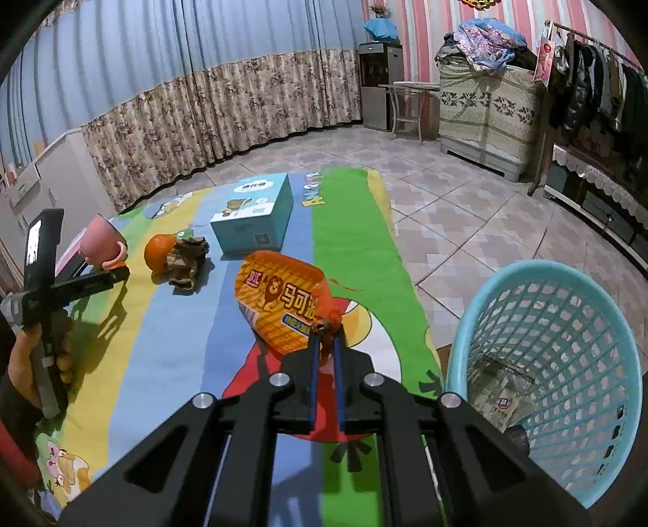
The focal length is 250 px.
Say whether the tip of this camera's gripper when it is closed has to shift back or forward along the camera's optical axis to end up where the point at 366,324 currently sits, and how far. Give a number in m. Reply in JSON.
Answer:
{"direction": "forward", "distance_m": 0.061}

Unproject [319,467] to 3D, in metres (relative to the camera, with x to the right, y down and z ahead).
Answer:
(-0.003, 0.122, 0.115)

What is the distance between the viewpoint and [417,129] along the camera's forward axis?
2.114 meters

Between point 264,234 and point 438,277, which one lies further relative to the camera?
point 438,277

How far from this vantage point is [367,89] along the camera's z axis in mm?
2224

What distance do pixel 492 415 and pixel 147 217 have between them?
64.1 cm

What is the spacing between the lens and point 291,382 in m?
0.075

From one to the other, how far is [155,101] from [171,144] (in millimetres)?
458

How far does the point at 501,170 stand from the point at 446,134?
547 millimetres

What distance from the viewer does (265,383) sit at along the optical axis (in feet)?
0.241

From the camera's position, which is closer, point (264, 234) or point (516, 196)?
point (264, 234)

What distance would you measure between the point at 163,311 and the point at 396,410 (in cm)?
24.7

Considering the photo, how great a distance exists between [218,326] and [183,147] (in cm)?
230.9

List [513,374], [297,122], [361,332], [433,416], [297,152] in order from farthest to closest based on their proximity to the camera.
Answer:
[297,122] > [297,152] > [513,374] > [361,332] > [433,416]

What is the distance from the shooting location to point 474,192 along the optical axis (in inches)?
50.76

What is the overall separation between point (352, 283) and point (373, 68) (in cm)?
280.4

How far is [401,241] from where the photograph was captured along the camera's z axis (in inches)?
40.08

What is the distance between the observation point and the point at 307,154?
1.952m

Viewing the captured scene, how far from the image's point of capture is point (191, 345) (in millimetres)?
188

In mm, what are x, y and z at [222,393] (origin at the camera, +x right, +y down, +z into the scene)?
(-76, 94, 156)

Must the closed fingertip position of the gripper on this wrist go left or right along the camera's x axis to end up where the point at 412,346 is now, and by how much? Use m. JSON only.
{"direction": "right", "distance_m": 0.065}

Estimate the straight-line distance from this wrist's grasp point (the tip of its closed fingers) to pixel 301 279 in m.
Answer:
0.050

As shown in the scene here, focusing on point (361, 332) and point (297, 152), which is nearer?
point (361, 332)

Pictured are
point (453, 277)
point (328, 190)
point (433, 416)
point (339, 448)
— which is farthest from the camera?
point (453, 277)

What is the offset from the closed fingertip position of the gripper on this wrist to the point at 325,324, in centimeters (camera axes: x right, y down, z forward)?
(-0.1, -1.0, -1.9)

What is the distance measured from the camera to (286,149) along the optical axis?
2.143 m

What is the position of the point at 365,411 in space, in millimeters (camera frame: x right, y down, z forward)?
(12, 45, 66)
